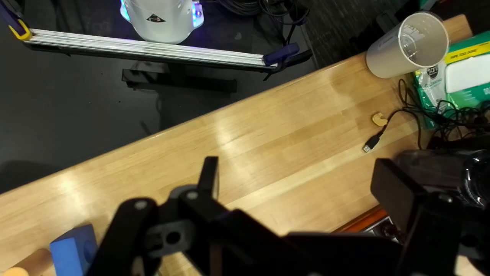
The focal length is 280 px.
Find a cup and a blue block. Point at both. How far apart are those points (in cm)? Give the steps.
Cup: at (412, 36), depth ≈ 56.3 cm
Blue block: at (74, 247), depth ≈ 42.8 cm
Gap in the image plane ≈ 70.2 cm
Depth gap = 56.3 - 42.8 = 13.5 cm
Total distance = sqrt(gap in the image plane^2 + depth gap^2) = sqrt(70.2^2 + 13.5^2) = 71.5 cm
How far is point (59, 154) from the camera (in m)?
1.444
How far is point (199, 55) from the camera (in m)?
0.649
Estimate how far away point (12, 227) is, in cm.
48.3
